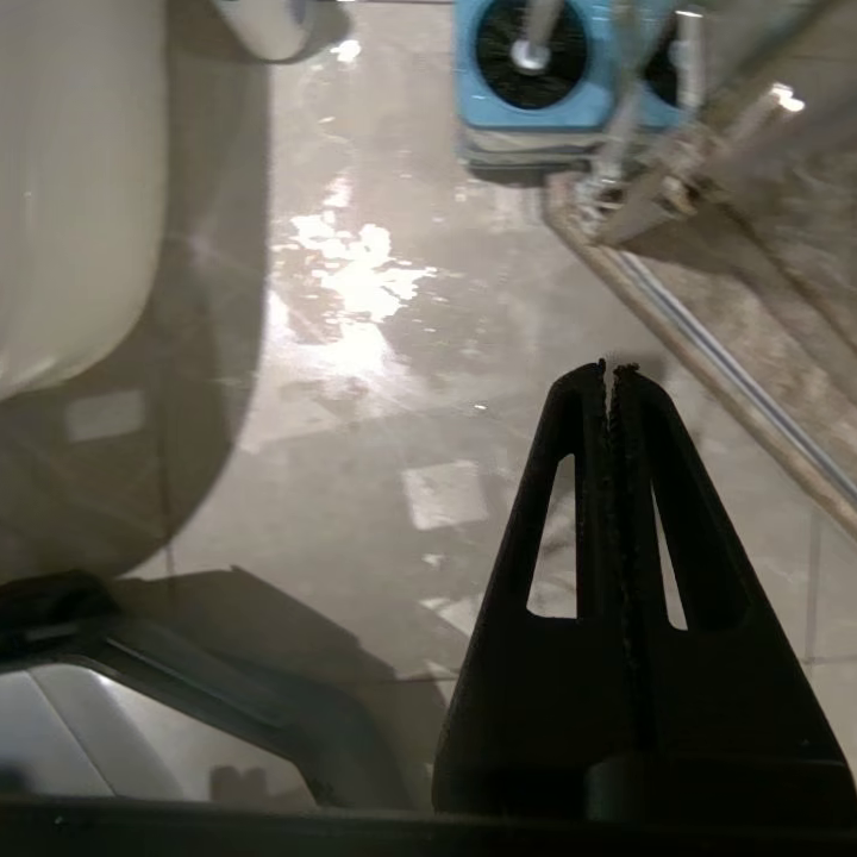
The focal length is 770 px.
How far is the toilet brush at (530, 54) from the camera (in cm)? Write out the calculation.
Actual size ≈ 7.4 cm
Opposite edges: (476, 54), (588, 54)
Apparent size = 588 - 476 = 112 px
Distance = focal length · actual size / apparent size = 770 · 7.4 / 112 = 50.9 cm
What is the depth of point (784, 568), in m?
0.711
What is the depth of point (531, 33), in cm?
48.6
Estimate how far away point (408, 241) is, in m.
0.674
